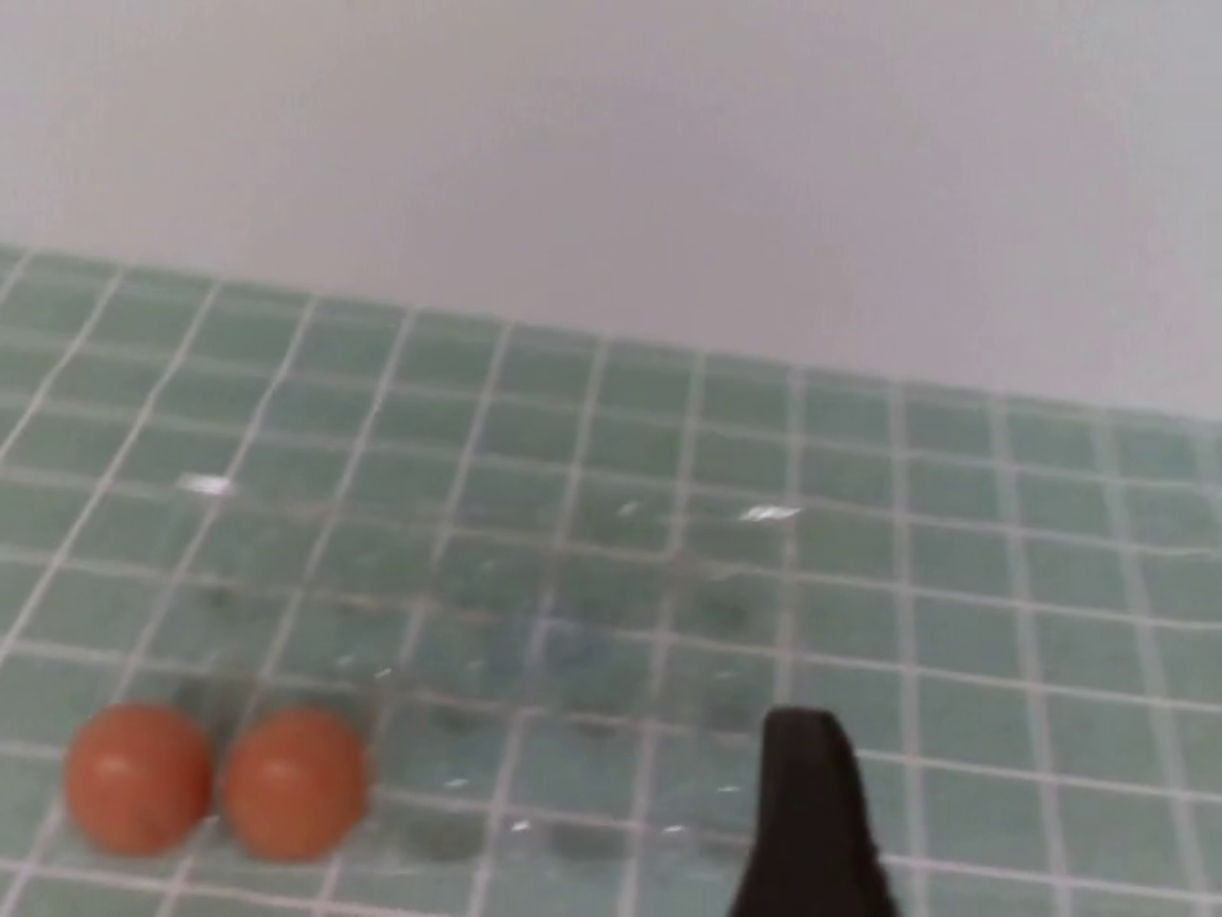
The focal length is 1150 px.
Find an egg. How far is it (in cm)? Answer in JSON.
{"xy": [293, 780], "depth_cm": 35.0}
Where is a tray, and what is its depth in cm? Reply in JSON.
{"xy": [575, 633], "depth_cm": 43.3}
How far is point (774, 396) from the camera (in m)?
0.530
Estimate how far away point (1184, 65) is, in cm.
42.5
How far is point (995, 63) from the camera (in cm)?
43.5
